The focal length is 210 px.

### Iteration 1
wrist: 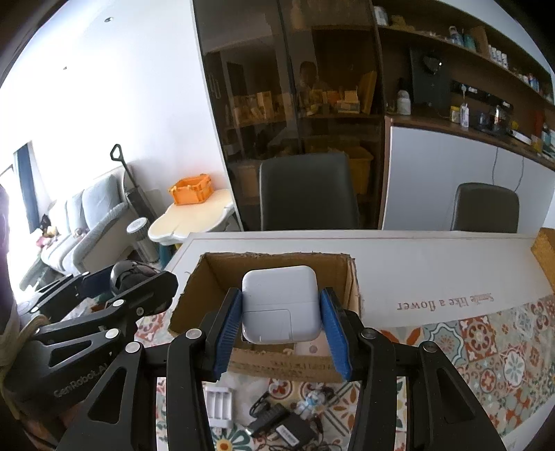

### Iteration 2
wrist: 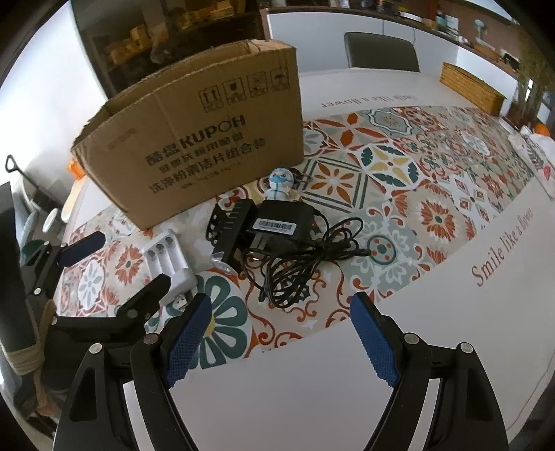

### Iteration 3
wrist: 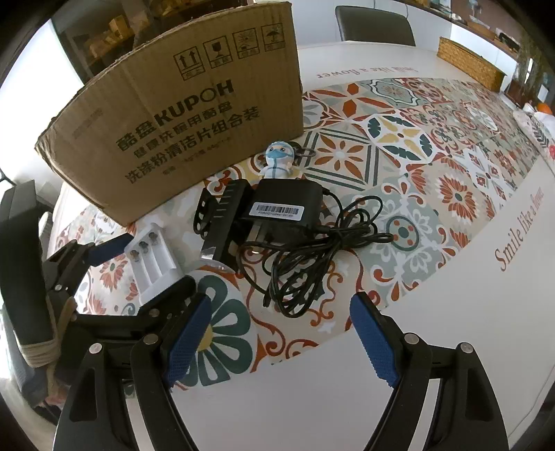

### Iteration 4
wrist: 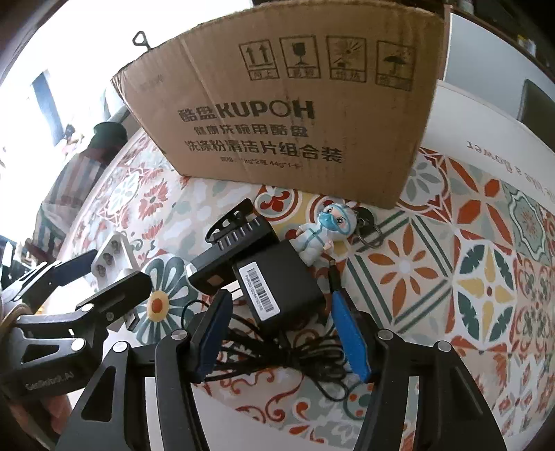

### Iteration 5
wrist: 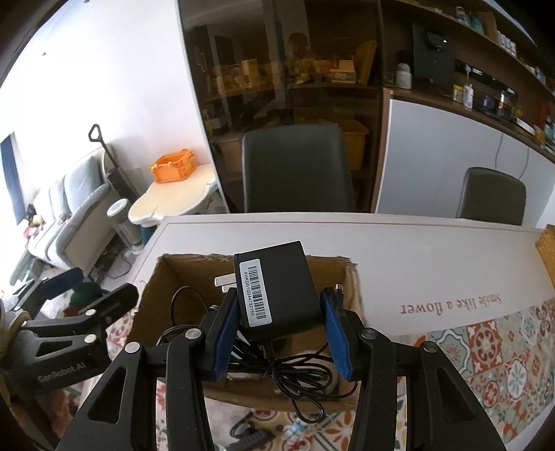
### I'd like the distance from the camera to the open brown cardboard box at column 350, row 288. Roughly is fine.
approx. 21 cm

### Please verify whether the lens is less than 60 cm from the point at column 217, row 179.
no

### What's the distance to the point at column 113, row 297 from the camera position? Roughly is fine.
approx. 11 cm

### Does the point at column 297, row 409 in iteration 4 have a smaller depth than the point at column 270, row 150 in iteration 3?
yes

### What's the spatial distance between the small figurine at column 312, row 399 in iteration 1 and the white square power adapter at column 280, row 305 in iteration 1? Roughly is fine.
approx. 24 cm

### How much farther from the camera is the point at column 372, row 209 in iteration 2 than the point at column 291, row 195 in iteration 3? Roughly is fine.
7 cm

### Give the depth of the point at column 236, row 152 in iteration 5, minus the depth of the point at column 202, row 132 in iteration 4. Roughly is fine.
92 cm

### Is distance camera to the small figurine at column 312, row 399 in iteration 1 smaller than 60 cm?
yes

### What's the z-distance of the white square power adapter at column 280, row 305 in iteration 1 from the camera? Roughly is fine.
approx. 11 cm

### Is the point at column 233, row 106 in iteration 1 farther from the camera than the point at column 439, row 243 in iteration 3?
yes

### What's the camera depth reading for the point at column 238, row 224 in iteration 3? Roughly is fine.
approx. 15 cm

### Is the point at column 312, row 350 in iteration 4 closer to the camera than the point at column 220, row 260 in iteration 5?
yes

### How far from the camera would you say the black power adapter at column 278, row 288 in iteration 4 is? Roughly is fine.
approx. 12 cm

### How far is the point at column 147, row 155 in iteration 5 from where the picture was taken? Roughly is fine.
approx. 139 cm

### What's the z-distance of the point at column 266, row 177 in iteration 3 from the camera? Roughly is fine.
approx. 18 cm

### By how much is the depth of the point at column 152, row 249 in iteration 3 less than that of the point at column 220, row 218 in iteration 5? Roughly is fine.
36 cm

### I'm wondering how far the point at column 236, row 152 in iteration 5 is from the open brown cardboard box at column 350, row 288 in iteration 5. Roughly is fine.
approx. 105 cm

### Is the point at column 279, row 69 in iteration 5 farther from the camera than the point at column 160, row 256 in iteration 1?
no

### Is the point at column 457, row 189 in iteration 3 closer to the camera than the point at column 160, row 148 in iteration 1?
yes

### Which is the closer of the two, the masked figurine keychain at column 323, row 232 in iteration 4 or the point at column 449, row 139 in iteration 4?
the masked figurine keychain at column 323, row 232 in iteration 4

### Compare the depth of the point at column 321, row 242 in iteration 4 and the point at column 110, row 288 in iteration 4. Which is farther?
the point at column 321, row 242 in iteration 4

